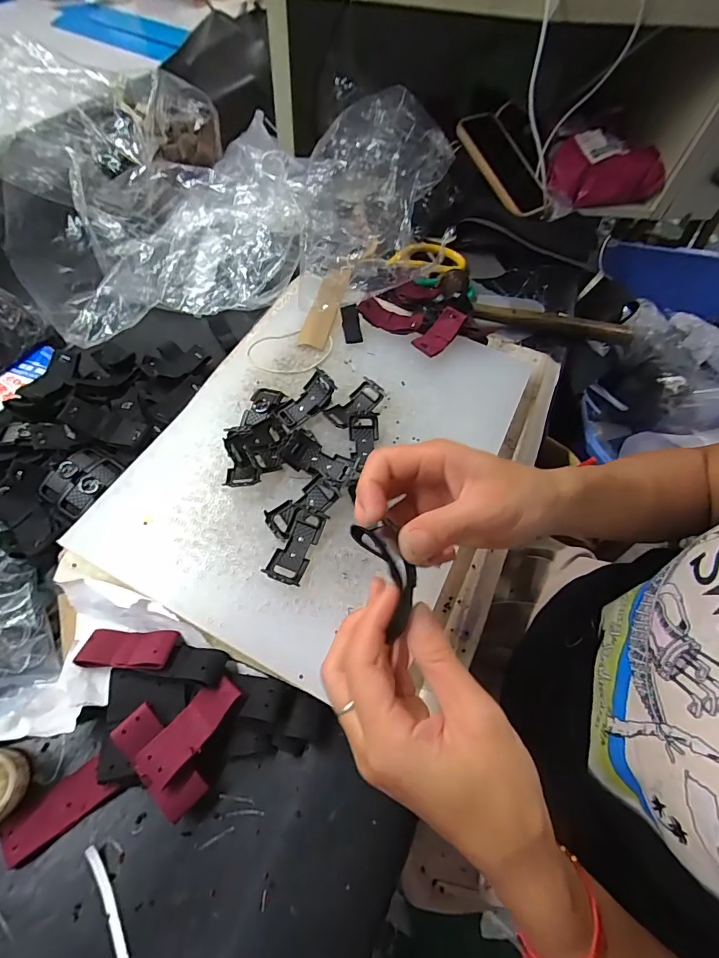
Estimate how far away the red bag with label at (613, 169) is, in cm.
63.4
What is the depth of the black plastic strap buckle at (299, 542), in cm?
31.1
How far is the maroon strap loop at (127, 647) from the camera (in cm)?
29.5
